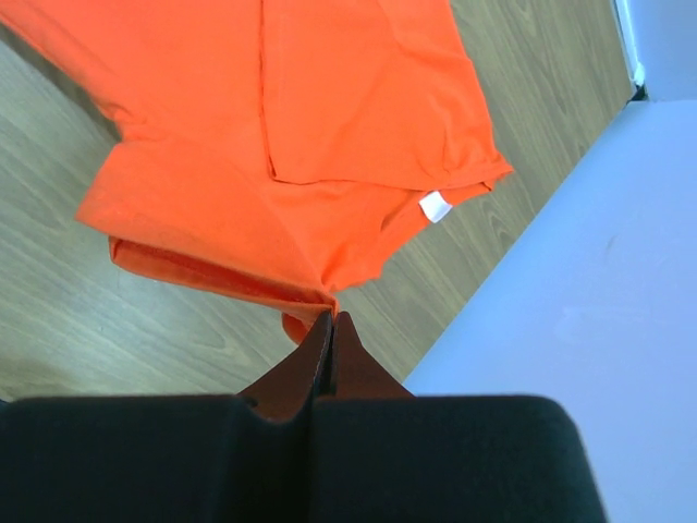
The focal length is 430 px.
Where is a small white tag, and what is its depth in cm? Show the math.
Pixel: (433, 206)
Opposite edges: (425, 196), (444, 216)
Span in pixels = √((444 − 425)² + (216 − 196)²) = 28 px
Actual span ≈ 2.9 cm
Depth = focal length × actual span ÷ span in pixels = 430 × 2.9 ÷ 28 = 44.5 cm
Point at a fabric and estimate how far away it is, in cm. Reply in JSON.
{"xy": [289, 130], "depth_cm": 34.0}
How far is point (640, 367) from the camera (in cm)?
41.0
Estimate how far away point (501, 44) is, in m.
0.44
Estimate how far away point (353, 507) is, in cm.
2.9
